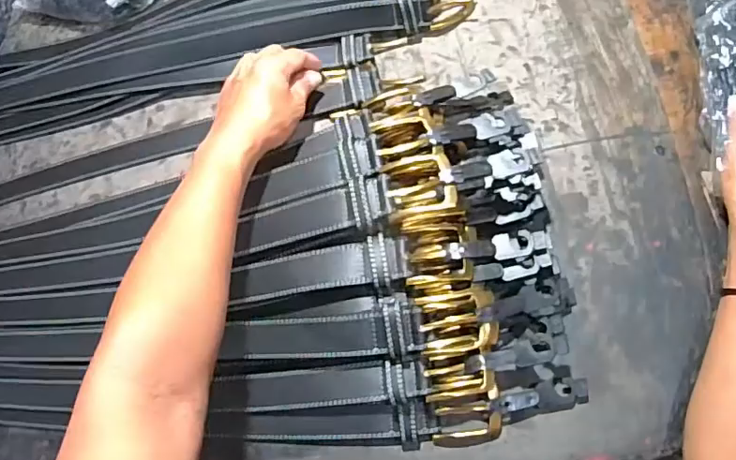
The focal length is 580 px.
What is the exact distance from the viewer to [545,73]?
1.731 feet

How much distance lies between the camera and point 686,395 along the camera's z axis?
0.404 metres

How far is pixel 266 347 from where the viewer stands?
0.456m

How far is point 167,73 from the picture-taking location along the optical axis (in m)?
0.594

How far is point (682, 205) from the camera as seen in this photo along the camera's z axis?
458 millimetres

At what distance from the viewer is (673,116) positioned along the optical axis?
0.487 metres

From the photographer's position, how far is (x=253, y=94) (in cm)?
46.1

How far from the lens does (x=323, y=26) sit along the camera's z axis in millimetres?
559
